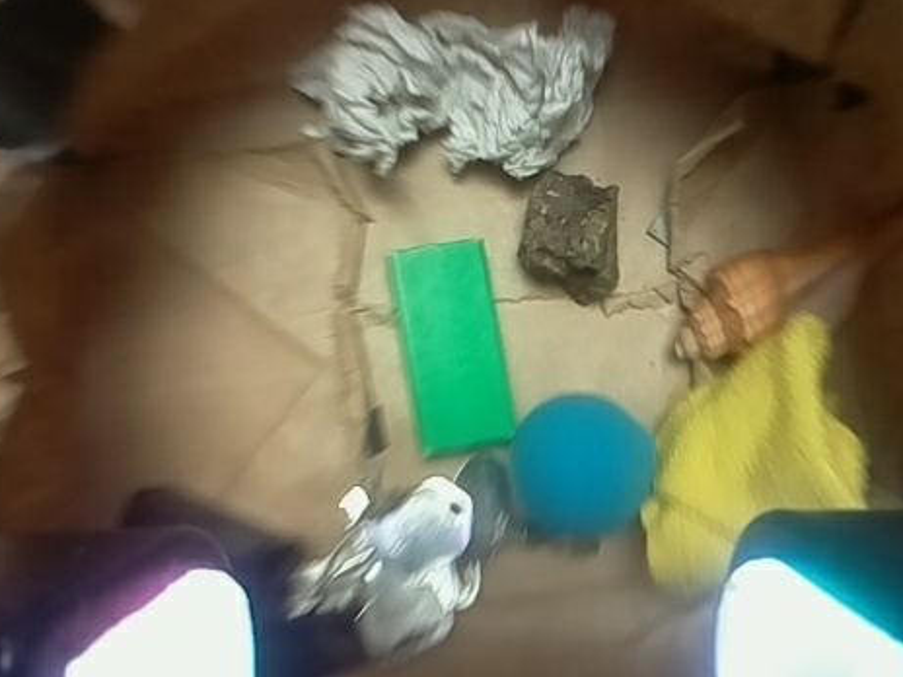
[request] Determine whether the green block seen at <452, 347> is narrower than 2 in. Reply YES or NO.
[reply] YES.
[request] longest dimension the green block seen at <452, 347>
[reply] About 2.5 in.
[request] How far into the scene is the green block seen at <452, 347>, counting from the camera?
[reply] About 7.6 in.
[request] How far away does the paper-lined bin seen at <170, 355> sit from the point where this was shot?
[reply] About 8.0 in.
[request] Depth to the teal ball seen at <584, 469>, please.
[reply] About 7.0 in.
